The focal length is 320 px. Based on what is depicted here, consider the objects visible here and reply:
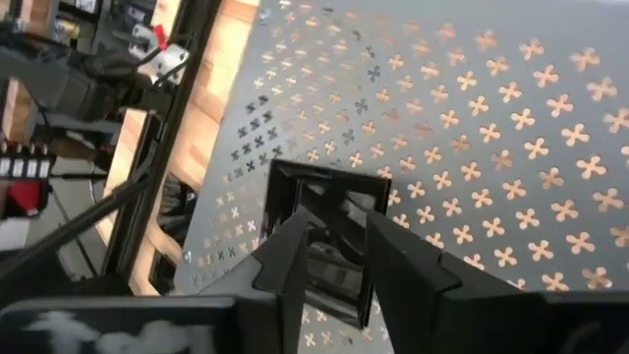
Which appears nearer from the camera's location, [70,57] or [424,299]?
[424,299]

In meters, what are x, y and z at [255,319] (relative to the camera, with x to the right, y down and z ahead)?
(-0.007, 0.017, 0.039)

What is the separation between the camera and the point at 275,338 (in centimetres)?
5.2

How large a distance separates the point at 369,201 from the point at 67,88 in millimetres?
429

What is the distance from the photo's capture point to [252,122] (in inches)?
7.66

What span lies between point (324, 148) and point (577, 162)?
101mm

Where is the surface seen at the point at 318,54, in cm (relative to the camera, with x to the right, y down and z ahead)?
(0.4, -6.4, 16.6)

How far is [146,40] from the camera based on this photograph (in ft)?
1.651

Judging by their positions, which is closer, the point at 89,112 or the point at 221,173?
the point at 221,173

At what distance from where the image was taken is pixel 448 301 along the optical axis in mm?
58

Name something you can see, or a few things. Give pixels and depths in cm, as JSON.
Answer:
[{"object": "plate", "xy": [324, 246], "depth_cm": 14.0}]

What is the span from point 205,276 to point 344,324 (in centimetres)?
10.7

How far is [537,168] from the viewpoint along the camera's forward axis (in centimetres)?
10.9

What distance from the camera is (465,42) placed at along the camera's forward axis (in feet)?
0.406

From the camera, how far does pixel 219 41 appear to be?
1.516 feet

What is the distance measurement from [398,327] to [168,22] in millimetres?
570

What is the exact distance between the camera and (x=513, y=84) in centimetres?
11.4

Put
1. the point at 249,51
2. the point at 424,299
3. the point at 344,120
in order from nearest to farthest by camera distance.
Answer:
the point at 424,299
the point at 344,120
the point at 249,51
